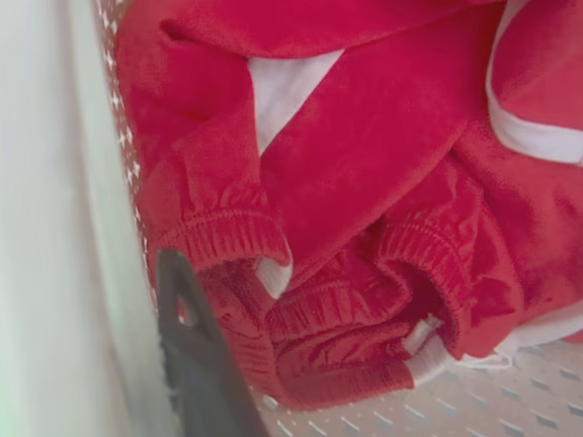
- Determine whether pixel <469, 211> is located at a distance greater than 15 centimeters from the camera. Reply YES or NO.
= YES
- What's the camera depth reading for pixel <504, 186>? Use cm. Digits only.
= 21.7
- How far does the camera sit from pixel <531, 201>? Use cm. Digits only.
= 21.8
- Give an estimate of the distance between pixel <332, 225> and pixel <387, 334>. Use cm. Digits only.
= 5.1
